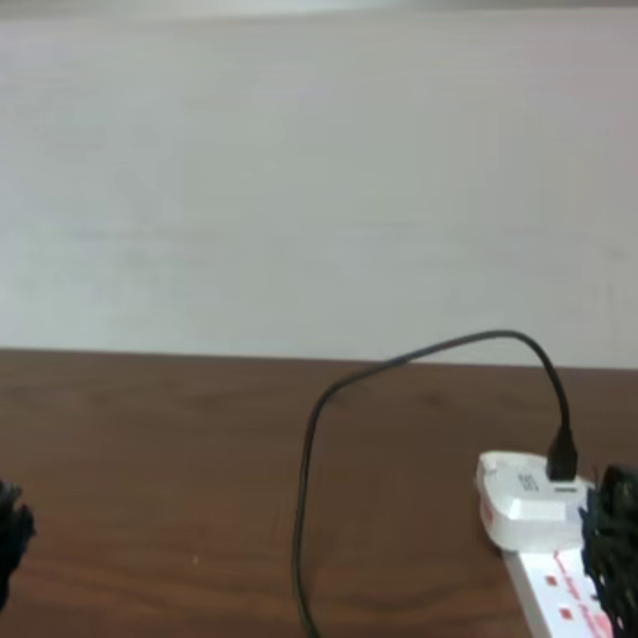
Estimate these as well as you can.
The axial distance from the jaws to the white adapter seen at (532, 505) is 189 mm.
The lateral shift required before the jaws line up with the white adapter seen at (532, 505) is 140 mm to the right.
